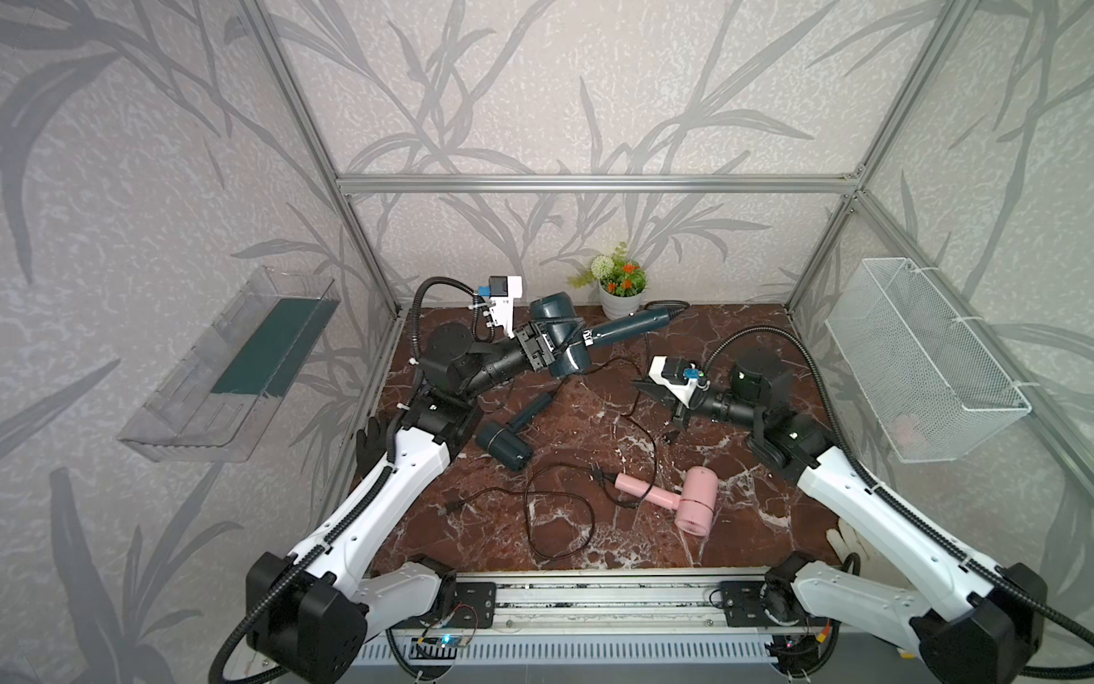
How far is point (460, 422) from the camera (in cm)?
54.1
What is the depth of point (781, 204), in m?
1.03
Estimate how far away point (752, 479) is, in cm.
90.2
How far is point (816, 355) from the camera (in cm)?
117.2
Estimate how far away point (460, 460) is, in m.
0.93
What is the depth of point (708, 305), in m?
1.23
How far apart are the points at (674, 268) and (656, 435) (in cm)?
48.3
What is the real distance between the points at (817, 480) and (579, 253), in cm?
80.5
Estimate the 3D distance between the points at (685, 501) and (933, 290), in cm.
59.3
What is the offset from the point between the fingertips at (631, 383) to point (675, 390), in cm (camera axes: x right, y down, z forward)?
4.9, 0.0, -9.9
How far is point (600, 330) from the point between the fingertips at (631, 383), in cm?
11.2
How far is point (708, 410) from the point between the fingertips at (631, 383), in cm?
13.1
